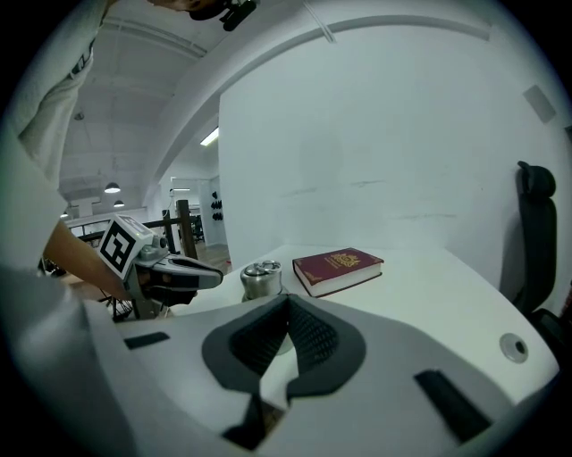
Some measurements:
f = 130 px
Looking through the camera, point (197,137) is about 280.0 cm away.
The actual distance between point (359,151) and point (197,137) is close to 420.8 cm.
Point (283,269) sits 46.4 cm from the camera.
The camera depth at point (361,201) is 54.0 cm.
